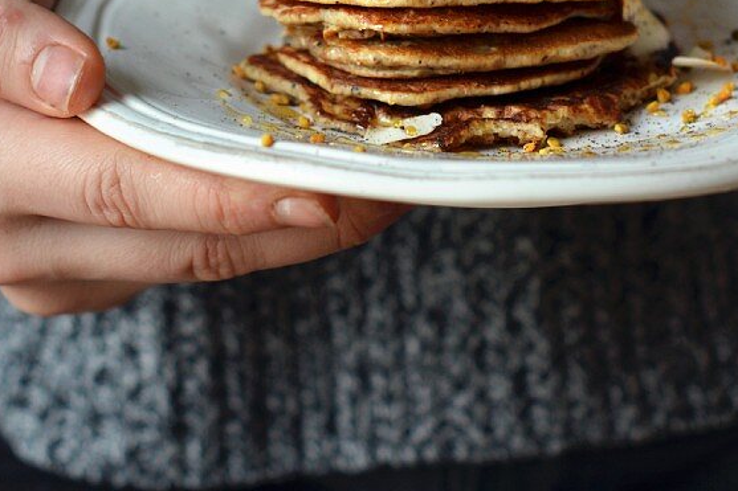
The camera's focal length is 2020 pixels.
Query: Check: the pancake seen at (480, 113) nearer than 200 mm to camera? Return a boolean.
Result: False
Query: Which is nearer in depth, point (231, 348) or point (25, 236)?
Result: Point (25, 236)
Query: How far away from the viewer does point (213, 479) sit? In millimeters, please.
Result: About 639 mm
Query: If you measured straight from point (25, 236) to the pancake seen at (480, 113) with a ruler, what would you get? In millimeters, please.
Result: About 134 mm
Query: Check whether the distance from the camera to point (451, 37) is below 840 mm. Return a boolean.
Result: True
